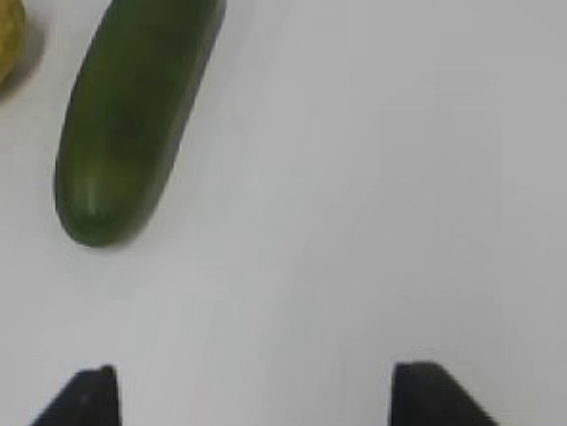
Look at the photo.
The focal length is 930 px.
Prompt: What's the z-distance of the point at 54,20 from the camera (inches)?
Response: 18.4 inches

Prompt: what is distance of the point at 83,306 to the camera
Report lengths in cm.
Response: 37.5 centimetres

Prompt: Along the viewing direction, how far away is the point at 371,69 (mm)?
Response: 455 millimetres

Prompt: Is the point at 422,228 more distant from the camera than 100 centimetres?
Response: No

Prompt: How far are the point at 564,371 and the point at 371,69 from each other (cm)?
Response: 17.2 centimetres

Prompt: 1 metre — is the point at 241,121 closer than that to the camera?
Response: Yes

